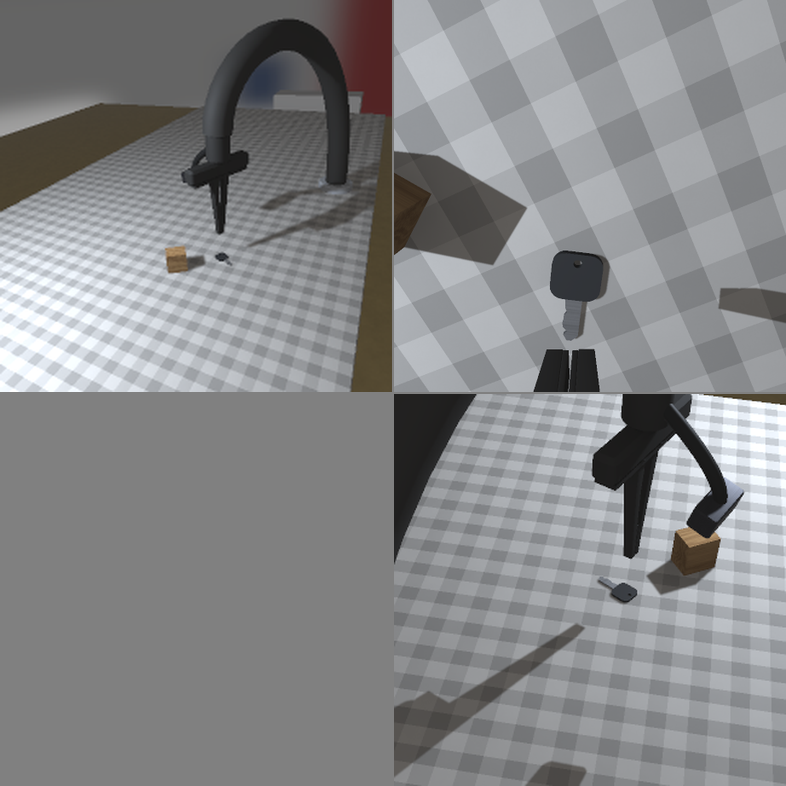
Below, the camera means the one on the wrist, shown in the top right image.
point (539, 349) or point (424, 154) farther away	point (539, 349)
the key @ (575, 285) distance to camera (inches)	6.5
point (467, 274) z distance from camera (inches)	6.7
